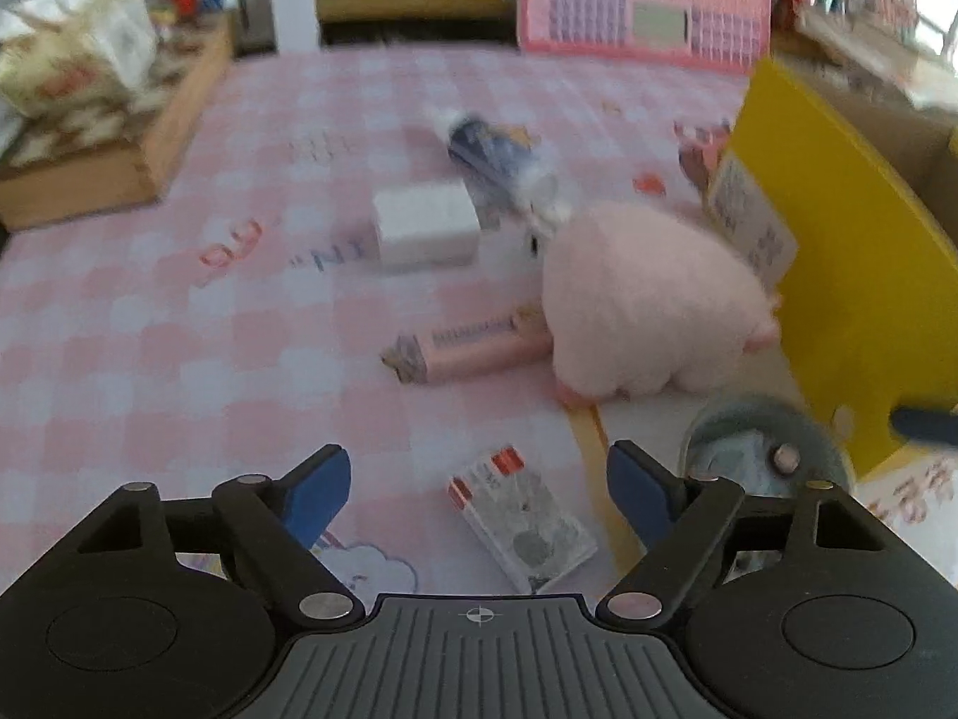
Tell me the width of the small flat packet in the real world. Measure in centimeters. Just the number.
Answer: 3.2
Quick one: depth of the small flat packet? Measure in centimeters. Just the number.
Answer: 18.5
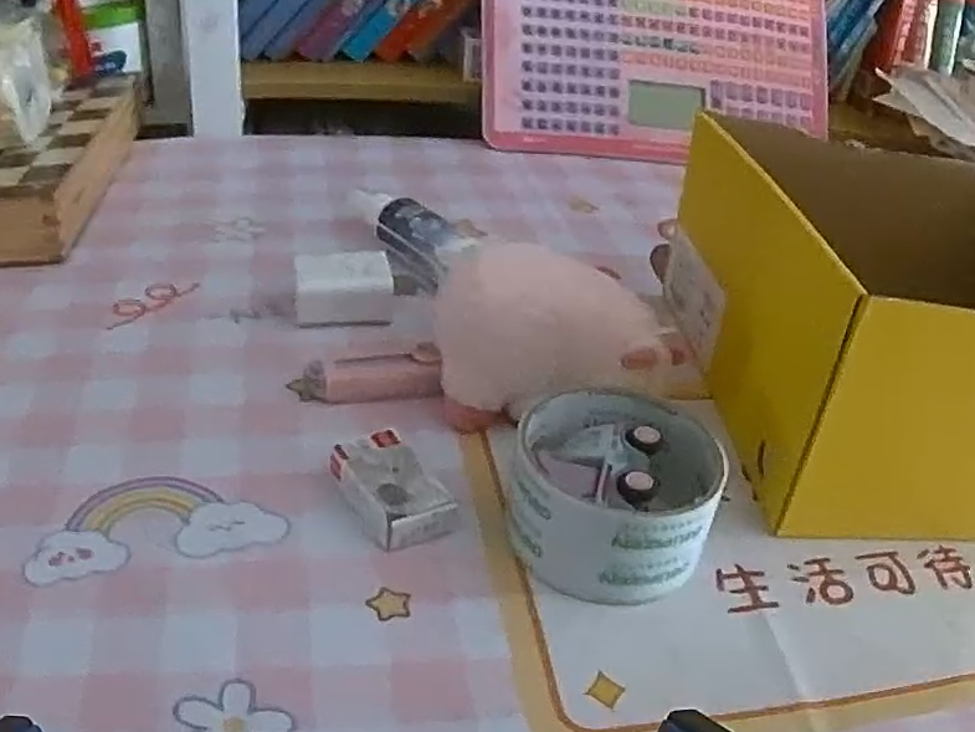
Quick one: depth of the pink pen? Measure in centimeters. Just the number.
Answer: 44.0
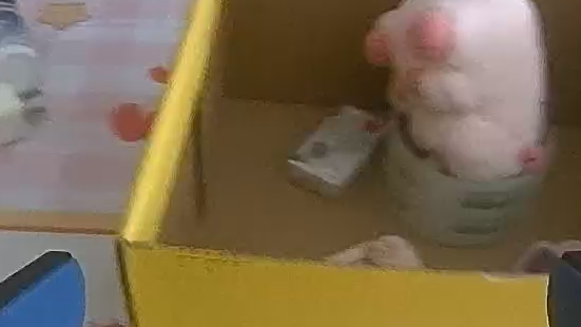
Quick one: depth of the pink plush pig? Measure in centimeters. Just the number.
Answer: 35.3
